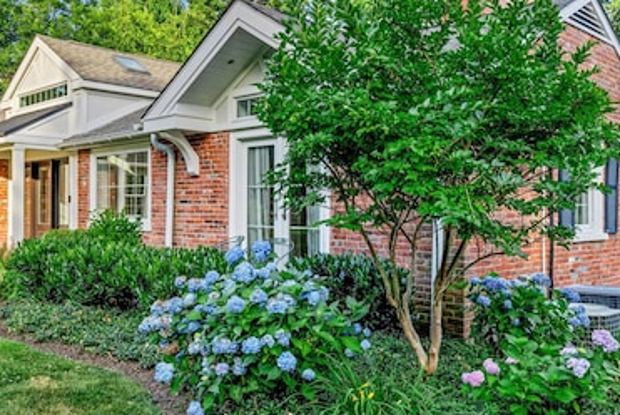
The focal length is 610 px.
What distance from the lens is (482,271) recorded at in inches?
246

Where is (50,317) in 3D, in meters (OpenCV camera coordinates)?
(-3.15, 1.33, 7.18)

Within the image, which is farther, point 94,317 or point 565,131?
point 94,317

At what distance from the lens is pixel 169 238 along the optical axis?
9.87 metres

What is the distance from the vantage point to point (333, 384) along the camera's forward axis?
155 inches

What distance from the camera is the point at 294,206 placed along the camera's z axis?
4.57 m

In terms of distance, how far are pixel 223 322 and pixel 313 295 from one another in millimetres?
658

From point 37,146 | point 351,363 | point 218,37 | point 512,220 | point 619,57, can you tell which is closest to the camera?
point 351,363

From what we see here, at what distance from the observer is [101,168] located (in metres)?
12.2

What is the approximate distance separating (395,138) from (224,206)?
5380 millimetres

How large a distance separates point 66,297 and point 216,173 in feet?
9.13

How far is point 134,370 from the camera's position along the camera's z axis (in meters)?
5.52

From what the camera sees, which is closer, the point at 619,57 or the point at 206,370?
the point at 206,370

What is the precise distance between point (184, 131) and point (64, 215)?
6405 millimetres

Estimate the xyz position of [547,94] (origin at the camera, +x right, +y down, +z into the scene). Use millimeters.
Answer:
(1447, -694, 3893)

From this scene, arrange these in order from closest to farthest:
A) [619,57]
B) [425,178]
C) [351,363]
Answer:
[425,178] → [351,363] → [619,57]

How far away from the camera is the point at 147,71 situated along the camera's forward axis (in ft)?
52.2

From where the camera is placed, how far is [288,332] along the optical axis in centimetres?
396

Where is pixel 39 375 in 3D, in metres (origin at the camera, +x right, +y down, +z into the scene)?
(-2.38, 1.48, 5.19)

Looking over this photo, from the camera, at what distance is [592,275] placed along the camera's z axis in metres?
8.72

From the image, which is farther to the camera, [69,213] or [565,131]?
[69,213]

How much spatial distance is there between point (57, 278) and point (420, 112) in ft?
20.0

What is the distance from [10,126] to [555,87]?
41.3 feet
